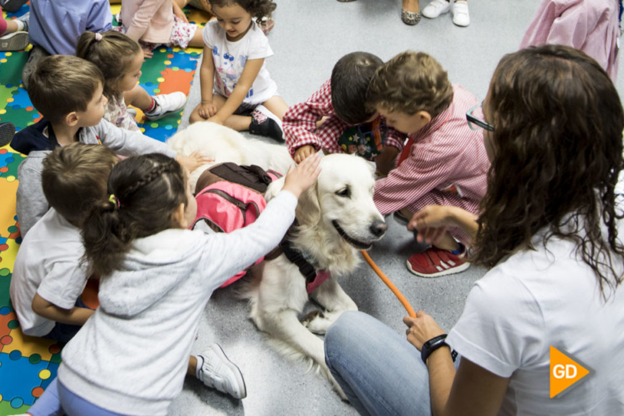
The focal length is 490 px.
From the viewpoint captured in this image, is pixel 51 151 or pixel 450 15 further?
pixel 450 15

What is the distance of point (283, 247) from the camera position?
1.57 metres

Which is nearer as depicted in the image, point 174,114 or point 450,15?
point 174,114

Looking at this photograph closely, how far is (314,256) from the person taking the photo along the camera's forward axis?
5.14ft

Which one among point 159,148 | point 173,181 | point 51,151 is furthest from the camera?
point 159,148

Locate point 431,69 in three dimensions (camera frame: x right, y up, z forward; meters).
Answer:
(0.38, 0.45, 1.57)

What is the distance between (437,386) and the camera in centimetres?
106

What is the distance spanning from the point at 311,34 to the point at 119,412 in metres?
2.45

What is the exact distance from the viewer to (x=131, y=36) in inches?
102

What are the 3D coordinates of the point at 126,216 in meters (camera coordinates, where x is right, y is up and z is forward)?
(-0.42, -0.02, 1.12)

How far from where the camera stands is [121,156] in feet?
6.37

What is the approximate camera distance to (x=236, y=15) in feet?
7.00

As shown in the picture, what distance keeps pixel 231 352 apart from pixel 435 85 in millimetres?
1096

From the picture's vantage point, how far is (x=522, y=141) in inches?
31.5

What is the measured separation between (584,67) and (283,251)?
3.37 feet

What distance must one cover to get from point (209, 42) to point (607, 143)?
1.95 metres

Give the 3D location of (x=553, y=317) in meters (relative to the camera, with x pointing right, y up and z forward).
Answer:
(0.38, -0.17, 0.77)

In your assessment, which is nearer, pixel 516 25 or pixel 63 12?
pixel 63 12

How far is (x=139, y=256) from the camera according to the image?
1.11 metres

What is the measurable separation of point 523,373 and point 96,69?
162cm

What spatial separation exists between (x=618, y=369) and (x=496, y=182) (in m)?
0.38

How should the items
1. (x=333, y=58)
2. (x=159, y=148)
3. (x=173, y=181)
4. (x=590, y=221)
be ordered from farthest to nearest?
(x=333, y=58) → (x=159, y=148) → (x=173, y=181) → (x=590, y=221)

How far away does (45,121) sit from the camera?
169 centimetres
